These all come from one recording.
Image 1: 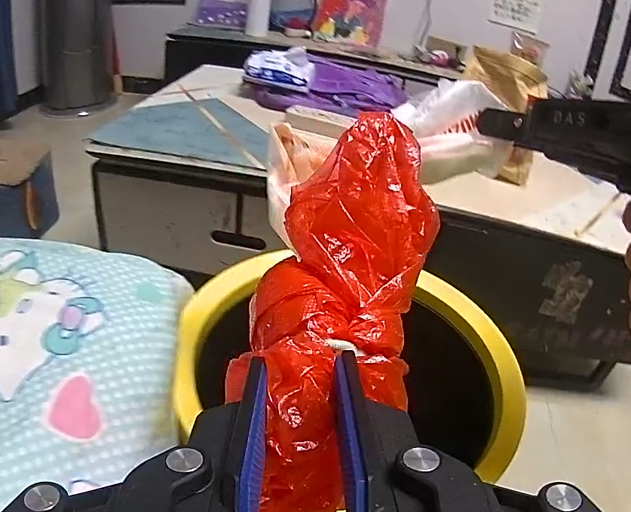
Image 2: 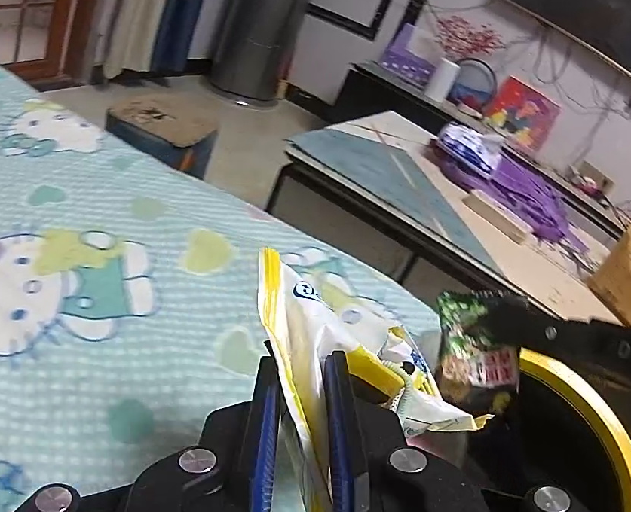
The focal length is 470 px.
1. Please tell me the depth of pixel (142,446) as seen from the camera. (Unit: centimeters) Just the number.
16.2
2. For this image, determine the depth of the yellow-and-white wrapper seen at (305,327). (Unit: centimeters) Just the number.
12.0
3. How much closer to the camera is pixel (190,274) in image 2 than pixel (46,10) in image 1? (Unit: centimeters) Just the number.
150.1
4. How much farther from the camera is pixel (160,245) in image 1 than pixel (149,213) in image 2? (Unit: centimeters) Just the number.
61.5
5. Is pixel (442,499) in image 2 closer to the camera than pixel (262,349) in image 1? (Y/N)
Y
